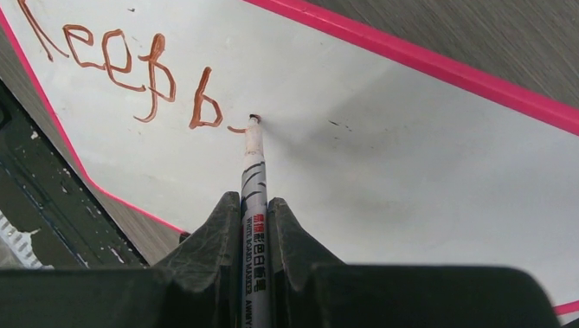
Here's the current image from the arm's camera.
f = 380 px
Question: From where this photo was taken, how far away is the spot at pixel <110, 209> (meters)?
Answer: 0.399 meters.

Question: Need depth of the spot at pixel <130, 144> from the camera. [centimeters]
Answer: 25.7 centimeters.

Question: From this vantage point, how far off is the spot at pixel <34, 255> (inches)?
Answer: 16.4 inches.

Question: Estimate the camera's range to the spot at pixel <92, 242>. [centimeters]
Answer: 40.6 centimeters.

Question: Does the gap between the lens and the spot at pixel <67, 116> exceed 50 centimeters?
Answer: No.

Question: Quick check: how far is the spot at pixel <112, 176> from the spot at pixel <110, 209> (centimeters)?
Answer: 10.1 centimeters.

